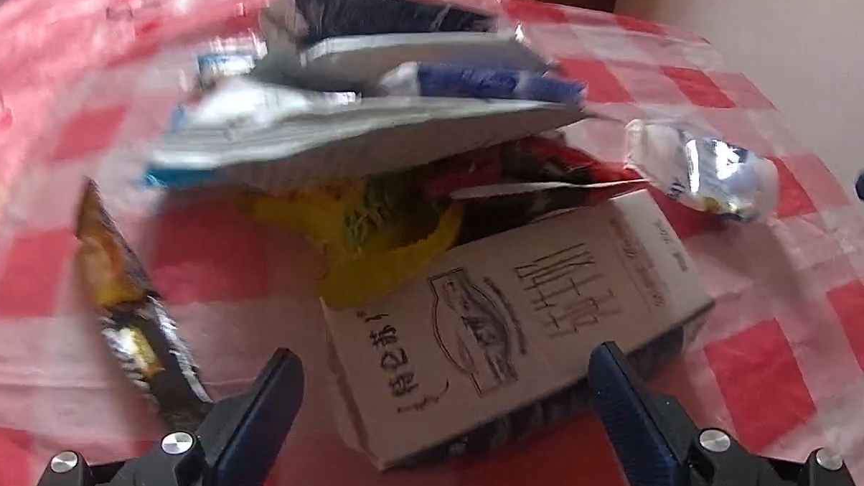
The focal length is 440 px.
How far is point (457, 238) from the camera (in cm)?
13.7
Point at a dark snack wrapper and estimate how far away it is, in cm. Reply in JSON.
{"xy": [129, 306], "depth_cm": 13.9}
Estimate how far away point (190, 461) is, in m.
0.064
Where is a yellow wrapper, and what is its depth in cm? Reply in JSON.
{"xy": [373, 235], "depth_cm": 12.5}
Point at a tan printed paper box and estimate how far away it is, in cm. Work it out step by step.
Location: (517, 314)
Edges: (472, 242), (542, 400)
Apparent size = √((542 - 472)² + (400 - 242)²) = 173 px
Actual size ≈ 5.3 cm
Distance from the camera = focal length × actual size / apparent size = 440 × 5.3 / 173 = 13.5 cm
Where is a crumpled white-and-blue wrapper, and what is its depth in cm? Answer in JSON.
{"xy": [703, 170], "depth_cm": 20.5}
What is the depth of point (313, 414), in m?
0.134
